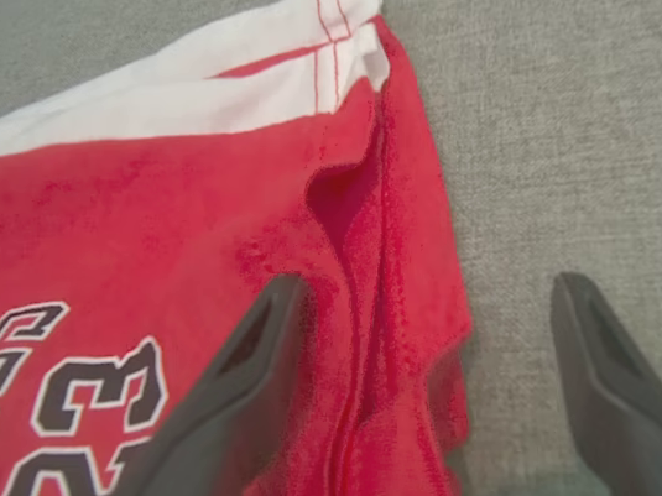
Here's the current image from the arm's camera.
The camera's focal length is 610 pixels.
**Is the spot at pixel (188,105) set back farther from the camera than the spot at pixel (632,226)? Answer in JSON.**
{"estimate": true}

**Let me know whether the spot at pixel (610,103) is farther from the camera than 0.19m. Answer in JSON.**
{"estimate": false}

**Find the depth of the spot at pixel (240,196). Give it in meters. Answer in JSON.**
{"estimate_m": 0.134}

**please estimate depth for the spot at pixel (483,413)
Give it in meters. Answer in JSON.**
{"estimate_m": 0.102}

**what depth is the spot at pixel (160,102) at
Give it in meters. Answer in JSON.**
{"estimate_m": 0.157}

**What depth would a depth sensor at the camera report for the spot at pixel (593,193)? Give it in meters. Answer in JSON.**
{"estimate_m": 0.114}

